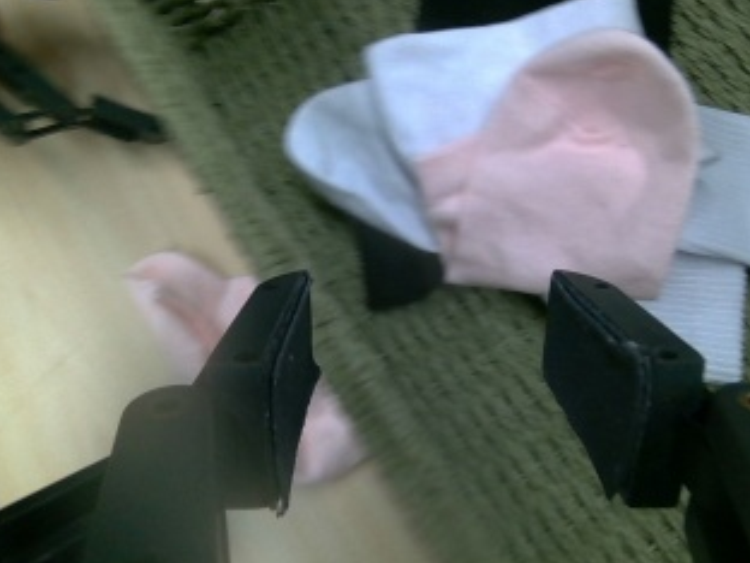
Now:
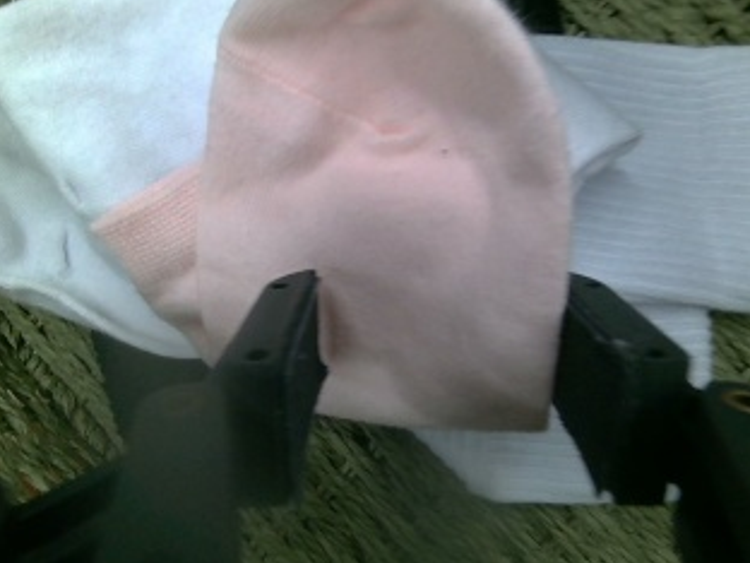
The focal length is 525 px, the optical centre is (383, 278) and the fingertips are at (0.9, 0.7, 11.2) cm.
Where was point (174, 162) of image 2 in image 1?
[454, 133]
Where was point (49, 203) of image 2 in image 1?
[353, 150]
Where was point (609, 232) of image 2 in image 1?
[692, 211]
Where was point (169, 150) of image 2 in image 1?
[452, 126]
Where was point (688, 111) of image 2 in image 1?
[744, 153]
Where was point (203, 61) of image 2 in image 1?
[484, 82]
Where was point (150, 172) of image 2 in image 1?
[442, 136]
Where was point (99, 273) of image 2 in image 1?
[373, 192]
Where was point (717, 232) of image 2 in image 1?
out of view
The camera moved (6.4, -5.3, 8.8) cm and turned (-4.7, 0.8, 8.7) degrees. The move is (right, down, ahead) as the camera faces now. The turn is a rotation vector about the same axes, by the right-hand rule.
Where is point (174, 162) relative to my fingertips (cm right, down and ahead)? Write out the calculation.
Same point in image 1: (454, 133)
Lens distortion: small
With the camera's turn undone = (454, 133) rotated by (4.7, -0.8, -8.7) degrees = (422, 77)
Parallax in x = 422 - 174 = 248 px
Pixels from centre = 422 - 383 = 39 px
Depth = (focal length * move right - pixels from centre * move ahead) / parallax = (525 * 6.4 - 39 * 8.8) / 248 = (3360 - 343.2) / 248 = 3016.8 / 248 = 12.2 cm
Right of the camera = (x - centre x) * depth / focal length = (174 - 383) * 12.2 / 525 = -4.9 cm
Down from the camera = (y - centre y) * depth / focal length = (162 - 278) * 12.2 / 525 = -2.7 cm
From the fingertips = (right, down, depth) - fingertips = (-4.9, -2.7, 12.2) - (0.9, 0.7, 11.2) = (-5.8, -3.4, 1.0) cm
Between the fingers? no
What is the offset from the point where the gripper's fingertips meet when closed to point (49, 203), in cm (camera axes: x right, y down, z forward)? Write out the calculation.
Same point in image 1: (353, 150)
Lens distortion: small
With the camera's turn undone = (353, 150) rotated by (4.7, -0.8, -8.7) degrees = (322, 110)
Parallax in x = 322 - 49 = 273 px
Pixels from centre = 322 - 383 = -61 px
Depth = (focal length * move right - pixels from centre * move ahead) / parallax = (525 * 6.4 - (-61) * 8.8) / 273 = (3360 - (-536.8)) / 273 = 3896.8 / 273 = 14.3 cm
Right of the camera = (x - centre x) * depth / focal length = (49 - 383) * 14.3 / 525 = -9.1 cm
Down from the camera = (y - centre y) * depth / focal length = (203 - 278) * 14.3 / 525 = -2.0 cm
From the fingertips = (right, down, depth) - fingertips = (-9.1, -2.0, 14.3) - (0.9, 0.7, 11.2) = (-10.0, -2.7, 3.1) cm
Between the fingers? no
